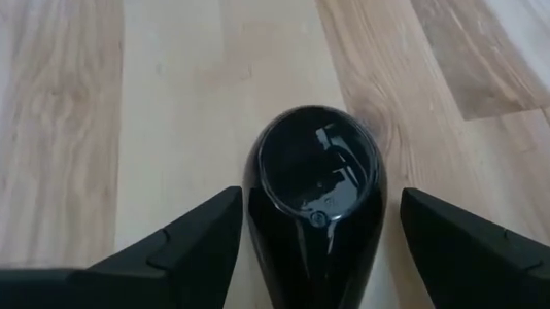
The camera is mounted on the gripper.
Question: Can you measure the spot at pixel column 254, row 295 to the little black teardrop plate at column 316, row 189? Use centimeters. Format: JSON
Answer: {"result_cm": 3.9}

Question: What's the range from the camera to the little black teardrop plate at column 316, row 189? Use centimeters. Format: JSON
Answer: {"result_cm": 9.9}

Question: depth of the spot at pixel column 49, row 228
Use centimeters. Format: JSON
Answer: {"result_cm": 11.9}

